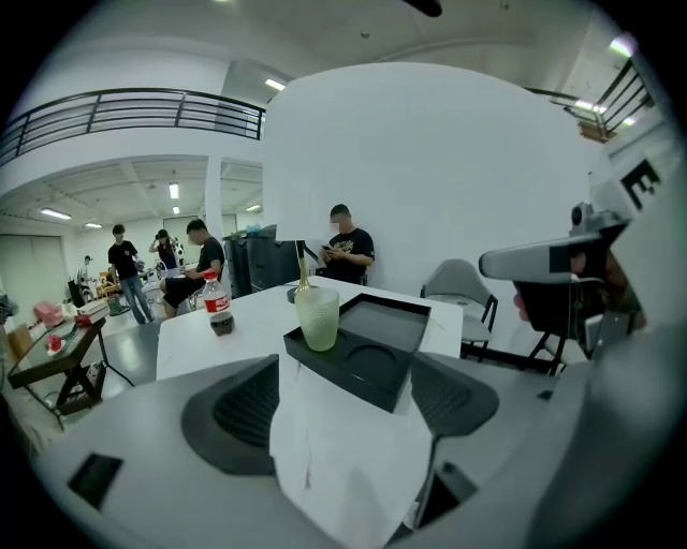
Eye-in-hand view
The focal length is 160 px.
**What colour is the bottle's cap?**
Red

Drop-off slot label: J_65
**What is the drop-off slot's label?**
The drop-off slot's label is J_65.

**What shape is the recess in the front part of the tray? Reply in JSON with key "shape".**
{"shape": "round"}

**If I'm looking through this camera, how far away is the spot at x=217, y=302? A rough figure will do.**
The spot at x=217, y=302 sits about 31 cm away.

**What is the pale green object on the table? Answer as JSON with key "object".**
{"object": "cup"}

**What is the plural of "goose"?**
Geese

**Which has more distance from the camera: the cup located at x=318, y=317 or the spot at x=341, y=139?**
The more distant is the spot at x=341, y=139.

**The tray located at x=377, y=358 is how far from the camera? A rough figure will do.**
27 cm.

